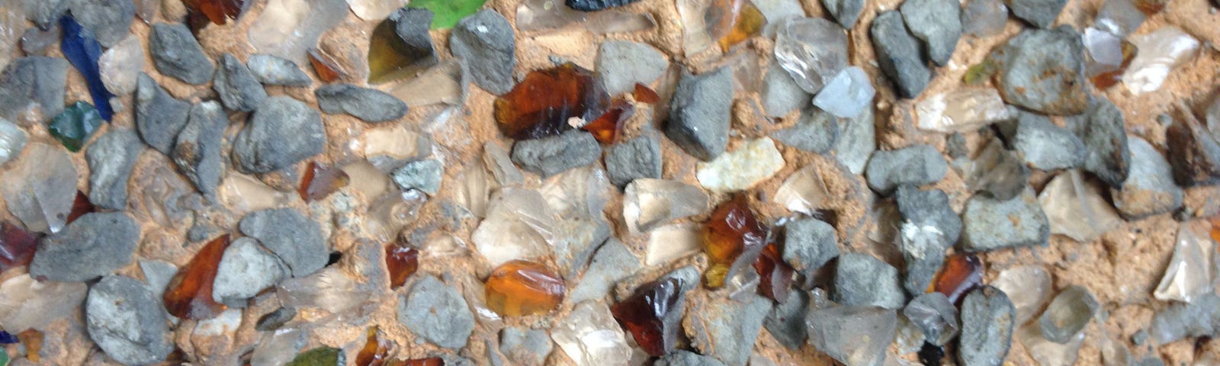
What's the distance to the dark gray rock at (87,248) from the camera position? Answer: 0.219 meters.
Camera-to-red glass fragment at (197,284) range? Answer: 0.223 meters.
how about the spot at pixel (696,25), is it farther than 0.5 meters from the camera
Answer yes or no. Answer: No.
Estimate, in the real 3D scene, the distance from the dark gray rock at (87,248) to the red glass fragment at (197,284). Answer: 0.018 meters.
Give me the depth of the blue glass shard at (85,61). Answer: 0.214 meters.
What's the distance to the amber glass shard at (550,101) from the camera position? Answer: 0.235 meters.
